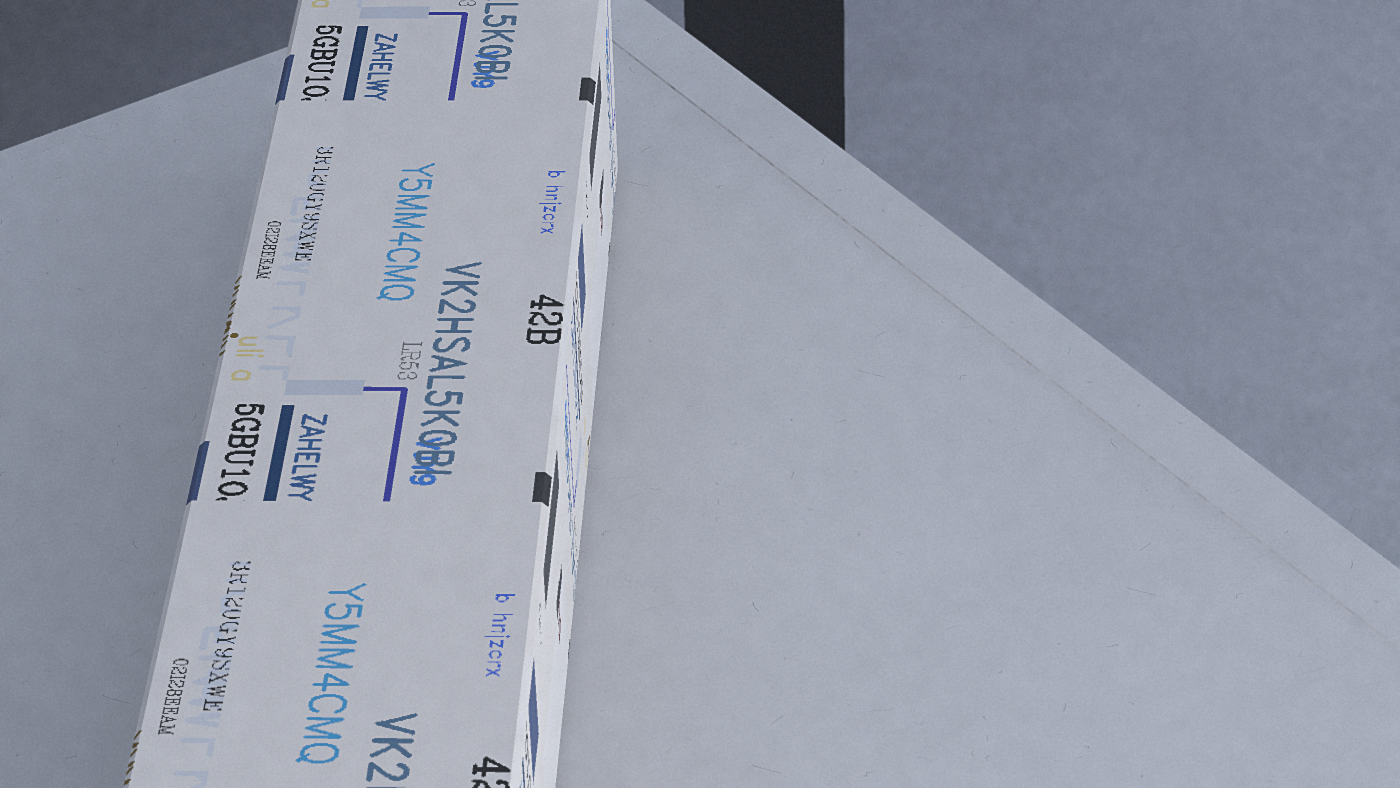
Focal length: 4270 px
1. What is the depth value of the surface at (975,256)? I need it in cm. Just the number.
62.9
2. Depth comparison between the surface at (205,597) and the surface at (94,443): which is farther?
surface at (94,443)
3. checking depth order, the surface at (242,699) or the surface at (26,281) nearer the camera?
surface at (242,699)
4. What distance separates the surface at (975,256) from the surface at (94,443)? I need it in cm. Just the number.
13.2
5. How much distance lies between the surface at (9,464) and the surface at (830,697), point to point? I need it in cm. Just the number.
12.5
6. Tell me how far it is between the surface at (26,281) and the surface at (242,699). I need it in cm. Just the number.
15.2
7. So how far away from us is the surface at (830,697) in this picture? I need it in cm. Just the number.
55.1
